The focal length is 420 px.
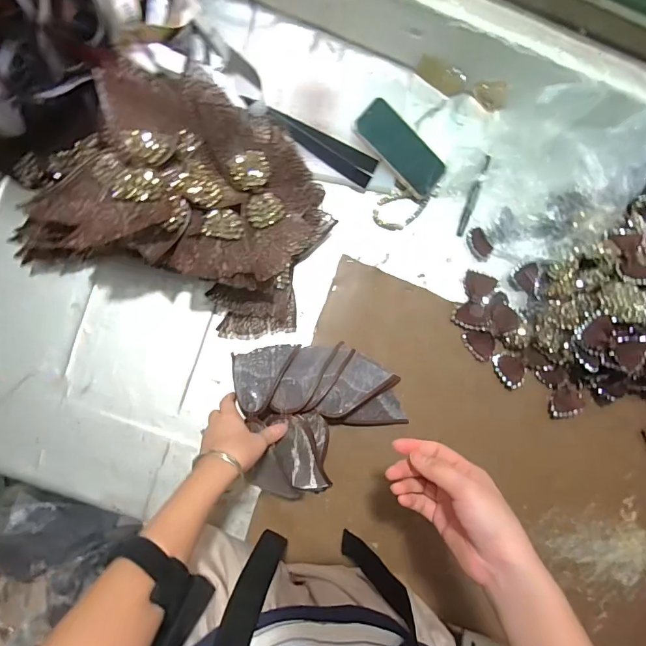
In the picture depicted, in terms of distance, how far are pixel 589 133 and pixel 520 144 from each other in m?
0.091

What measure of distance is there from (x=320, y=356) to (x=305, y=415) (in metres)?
0.087

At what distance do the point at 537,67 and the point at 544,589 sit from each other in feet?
2.159

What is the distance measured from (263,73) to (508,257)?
1.569ft

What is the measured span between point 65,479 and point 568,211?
823mm

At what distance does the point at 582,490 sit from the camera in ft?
2.145

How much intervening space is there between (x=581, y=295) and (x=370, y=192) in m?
0.349

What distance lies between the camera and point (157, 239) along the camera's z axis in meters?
0.506

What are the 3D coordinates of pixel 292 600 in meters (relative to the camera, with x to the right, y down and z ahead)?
(-0.031, 0.285, 0.429)

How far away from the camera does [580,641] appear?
0.308 m

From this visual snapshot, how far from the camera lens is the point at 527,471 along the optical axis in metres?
0.649

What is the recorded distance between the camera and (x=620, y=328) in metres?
0.594

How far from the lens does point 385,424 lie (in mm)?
621

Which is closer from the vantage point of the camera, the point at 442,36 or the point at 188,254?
the point at 188,254

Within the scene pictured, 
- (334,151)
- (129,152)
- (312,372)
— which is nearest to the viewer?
(129,152)

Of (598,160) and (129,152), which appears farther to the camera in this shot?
(598,160)

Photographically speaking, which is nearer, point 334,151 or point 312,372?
point 312,372

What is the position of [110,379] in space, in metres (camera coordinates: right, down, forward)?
(-0.304, 0.082, 0.597)

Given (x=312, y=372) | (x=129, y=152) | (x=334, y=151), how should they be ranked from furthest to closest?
1. (x=334, y=151)
2. (x=312, y=372)
3. (x=129, y=152)

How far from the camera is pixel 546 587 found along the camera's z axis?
32.1 centimetres

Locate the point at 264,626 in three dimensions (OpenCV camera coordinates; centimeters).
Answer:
(-5.0, 25.7, 35.4)

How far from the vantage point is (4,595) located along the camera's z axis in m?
1.128

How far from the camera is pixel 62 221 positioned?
1.689ft
